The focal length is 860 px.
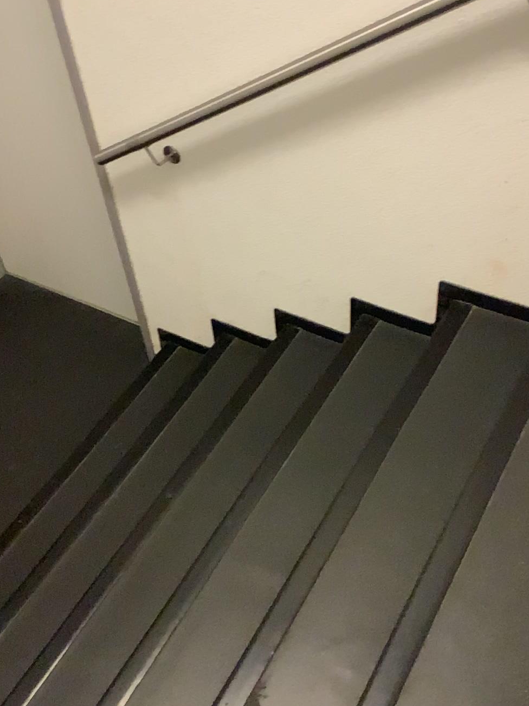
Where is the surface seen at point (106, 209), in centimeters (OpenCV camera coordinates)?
(-52, -47, 284)

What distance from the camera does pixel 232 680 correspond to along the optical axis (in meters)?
1.66

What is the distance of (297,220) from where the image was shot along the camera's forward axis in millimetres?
2408

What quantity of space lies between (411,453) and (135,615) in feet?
2.55

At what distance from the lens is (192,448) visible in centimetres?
259

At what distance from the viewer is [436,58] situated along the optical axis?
6.01 feet

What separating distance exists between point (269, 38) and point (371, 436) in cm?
99

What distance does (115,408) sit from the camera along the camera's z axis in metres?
3.13

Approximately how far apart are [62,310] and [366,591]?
2262mm

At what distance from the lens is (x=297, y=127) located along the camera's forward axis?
219 centimetres

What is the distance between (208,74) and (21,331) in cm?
173

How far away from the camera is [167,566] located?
2212 millimetres

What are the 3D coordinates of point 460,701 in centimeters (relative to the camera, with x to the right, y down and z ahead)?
(32, 57, 144)

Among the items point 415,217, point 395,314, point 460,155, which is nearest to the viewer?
point 460,155

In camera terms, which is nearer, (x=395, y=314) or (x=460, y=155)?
(x=460, y=155)

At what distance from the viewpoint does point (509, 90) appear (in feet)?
5.88

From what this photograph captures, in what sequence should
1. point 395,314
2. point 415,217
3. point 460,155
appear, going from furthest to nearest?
point 395,314 > point 415,217 > point 460,155

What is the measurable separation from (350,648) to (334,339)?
3.70ft

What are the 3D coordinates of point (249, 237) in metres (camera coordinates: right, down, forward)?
(-0.05, -0.34, 2.57)

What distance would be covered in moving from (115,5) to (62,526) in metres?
1.51

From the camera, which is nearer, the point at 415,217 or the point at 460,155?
the point at 460,155

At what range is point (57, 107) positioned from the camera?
9.29 feet
